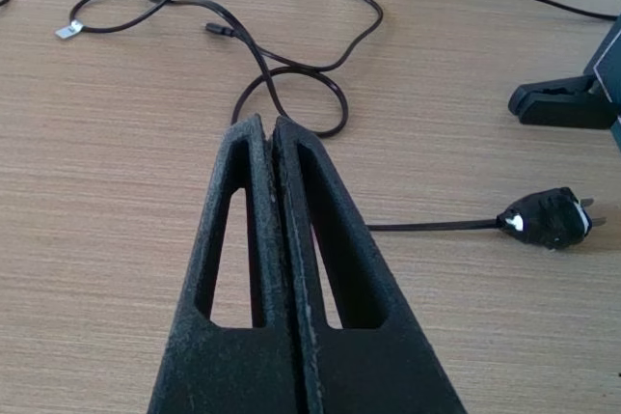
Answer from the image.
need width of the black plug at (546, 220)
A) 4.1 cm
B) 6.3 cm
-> A
